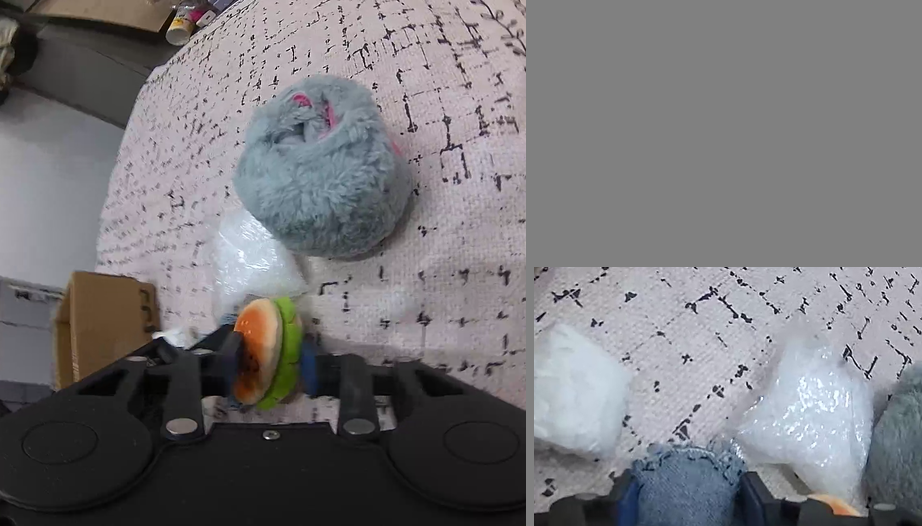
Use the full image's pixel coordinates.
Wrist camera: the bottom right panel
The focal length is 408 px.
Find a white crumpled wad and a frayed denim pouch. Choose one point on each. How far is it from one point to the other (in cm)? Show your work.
White crumpled wad: at (571, 397), depth ≈ 13.7 cm
Frayed denim pouch: at (692, 512), depth ≈ 13.3 cm
Difference in the image plane ≈ 5.7 cm
Depth difference = 13.7 - 13.3 = 0.4 cm
Total distance = sqrt(difference in the image plane^2 + depth difference^2) = sqrt(5.7^2 + 0.4^2) = 5.7 cm
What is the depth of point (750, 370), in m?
0.20
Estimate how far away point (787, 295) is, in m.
0.23
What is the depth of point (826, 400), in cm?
18.3
